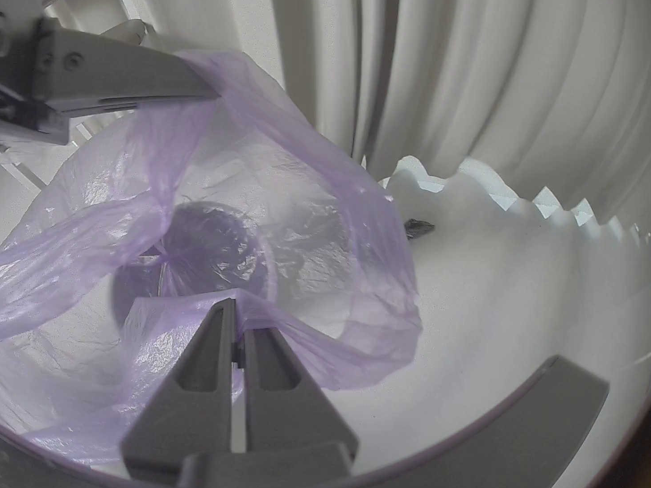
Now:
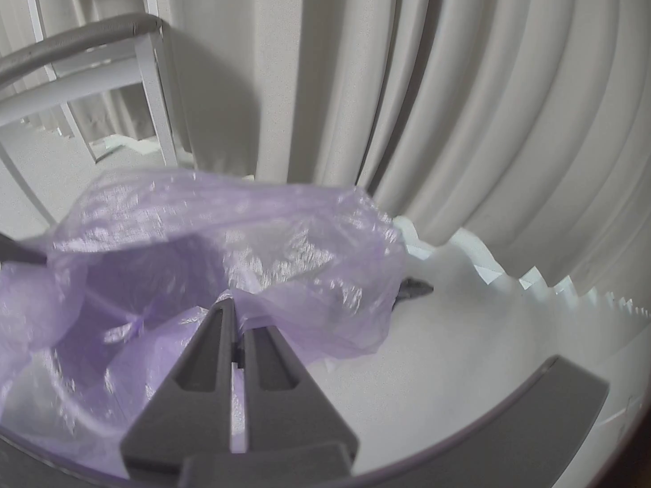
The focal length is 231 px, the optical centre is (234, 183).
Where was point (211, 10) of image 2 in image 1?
[188, 5]
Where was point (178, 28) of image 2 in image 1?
[163, 31]
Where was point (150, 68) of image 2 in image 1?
hidden
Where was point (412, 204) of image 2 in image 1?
[415, 142]
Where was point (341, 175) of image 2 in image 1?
[338, 128]
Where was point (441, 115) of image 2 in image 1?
[421, 56]
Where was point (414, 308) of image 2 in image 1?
[429, 243]
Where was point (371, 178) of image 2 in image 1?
[368, 123]
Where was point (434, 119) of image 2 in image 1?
[415, 61]
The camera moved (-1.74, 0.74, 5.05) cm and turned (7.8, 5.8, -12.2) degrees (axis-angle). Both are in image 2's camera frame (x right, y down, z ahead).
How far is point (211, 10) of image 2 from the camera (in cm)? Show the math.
In image 1: (188, 5)
Lens distortion: too large to triangulate
Depth ≈ 35.2 cm
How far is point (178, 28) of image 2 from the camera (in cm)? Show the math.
In image 1: (163, 31)
Lens distortion: too large to triangulate
Depth ≈ 36.2 cm
